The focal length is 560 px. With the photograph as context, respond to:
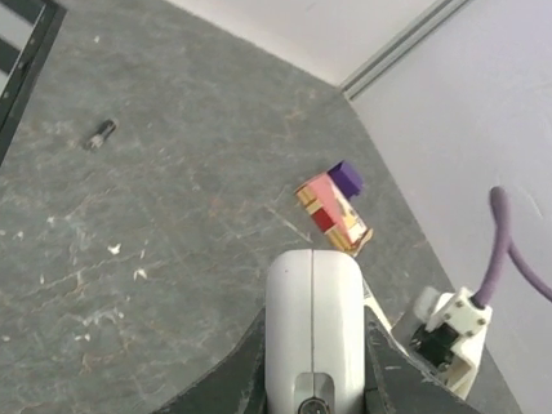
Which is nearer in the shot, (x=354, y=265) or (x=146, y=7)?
(x=354, y=265)

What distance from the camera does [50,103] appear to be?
441 mm

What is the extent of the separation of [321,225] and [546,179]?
40.1 centimetres

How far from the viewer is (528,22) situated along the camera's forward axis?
85.5 centimetres

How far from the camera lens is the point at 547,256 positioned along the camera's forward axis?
0.800 metres

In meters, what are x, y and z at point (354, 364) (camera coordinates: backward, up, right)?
(-0.088, -0.026, 0.013)

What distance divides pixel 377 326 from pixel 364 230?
0.552 meters

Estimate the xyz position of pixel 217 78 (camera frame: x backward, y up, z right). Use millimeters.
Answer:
(-671, 149, -66)

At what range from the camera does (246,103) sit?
0.690 metres

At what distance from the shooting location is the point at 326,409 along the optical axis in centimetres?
8.6

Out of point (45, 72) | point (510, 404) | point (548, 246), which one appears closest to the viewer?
point (45, 72)

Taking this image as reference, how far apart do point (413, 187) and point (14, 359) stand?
0.752 meters

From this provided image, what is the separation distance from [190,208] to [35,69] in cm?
15.4

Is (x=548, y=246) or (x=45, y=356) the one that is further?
(x=548, y=246)

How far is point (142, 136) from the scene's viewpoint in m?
0.500

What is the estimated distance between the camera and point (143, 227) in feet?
1.421

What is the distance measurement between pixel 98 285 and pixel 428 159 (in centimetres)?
69.0

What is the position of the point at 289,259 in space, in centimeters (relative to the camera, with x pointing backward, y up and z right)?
(-9.6, -0.9, 0.3)

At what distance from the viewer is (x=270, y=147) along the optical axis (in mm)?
664

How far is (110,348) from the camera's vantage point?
34.8cm

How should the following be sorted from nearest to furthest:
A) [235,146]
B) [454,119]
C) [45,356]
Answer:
[45,356], [235,146], [454,119]

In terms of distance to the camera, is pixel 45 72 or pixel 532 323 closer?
pixel 45 72

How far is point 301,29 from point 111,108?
18.10 inches
